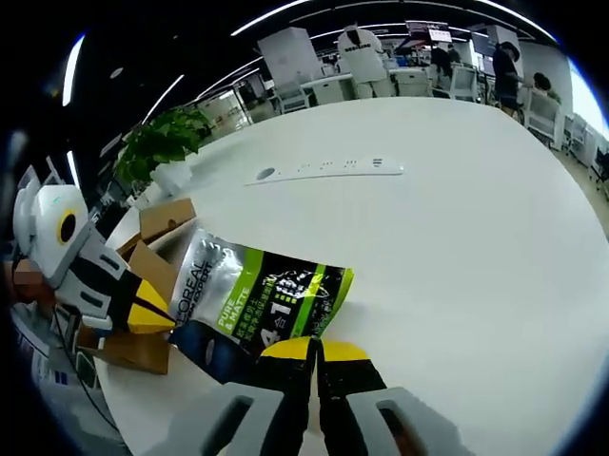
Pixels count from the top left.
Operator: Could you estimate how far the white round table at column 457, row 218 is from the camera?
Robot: around 17.4 centimetres
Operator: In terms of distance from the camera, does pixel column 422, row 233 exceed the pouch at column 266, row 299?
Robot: yes
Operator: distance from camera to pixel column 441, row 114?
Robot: around 37.3 centimetres
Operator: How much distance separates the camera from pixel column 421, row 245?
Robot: around 17.1 centimetres
